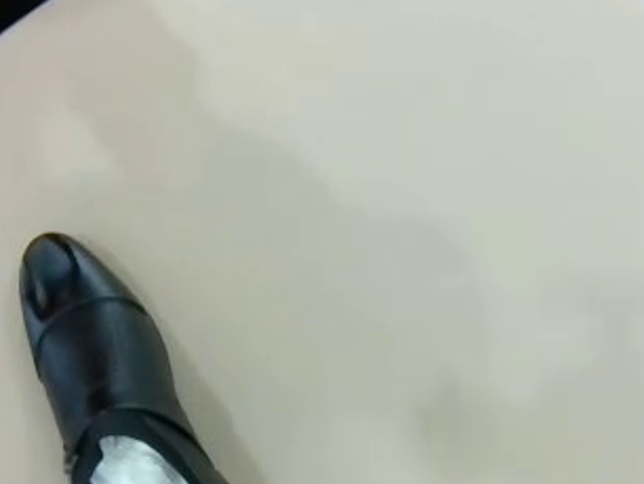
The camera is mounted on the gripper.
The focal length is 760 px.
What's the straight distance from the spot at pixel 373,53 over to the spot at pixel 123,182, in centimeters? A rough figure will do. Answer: 20 centimeters.
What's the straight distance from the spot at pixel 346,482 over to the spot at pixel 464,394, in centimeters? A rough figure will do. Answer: 9 centimeters.
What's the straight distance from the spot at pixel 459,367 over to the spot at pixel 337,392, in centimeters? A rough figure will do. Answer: 8 centimeters.
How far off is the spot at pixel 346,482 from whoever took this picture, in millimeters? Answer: 463 millimeters.
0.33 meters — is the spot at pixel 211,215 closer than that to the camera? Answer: No.
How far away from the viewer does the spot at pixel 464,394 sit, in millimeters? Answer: 464 millimeters.
